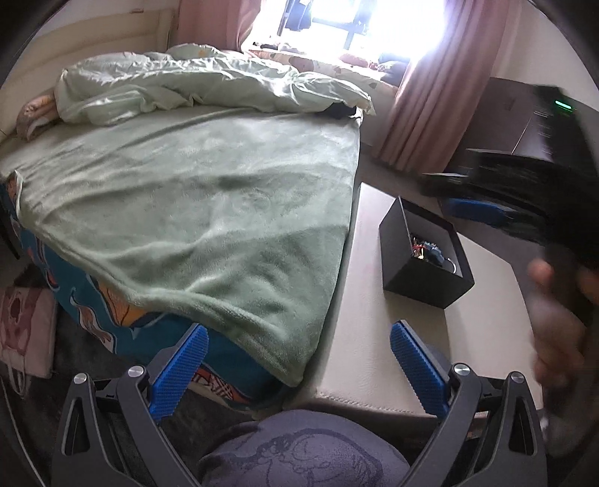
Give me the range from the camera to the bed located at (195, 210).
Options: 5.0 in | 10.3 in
10.3 in

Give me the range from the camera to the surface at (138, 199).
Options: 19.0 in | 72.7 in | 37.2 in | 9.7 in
9.7 in

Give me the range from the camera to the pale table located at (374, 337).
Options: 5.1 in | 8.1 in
8.1 in

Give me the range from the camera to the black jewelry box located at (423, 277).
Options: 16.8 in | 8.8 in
8.8 in

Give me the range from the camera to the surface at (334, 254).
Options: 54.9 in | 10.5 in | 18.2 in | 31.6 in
10.5 in

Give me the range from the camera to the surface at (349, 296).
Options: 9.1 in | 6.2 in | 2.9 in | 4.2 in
9.1 in

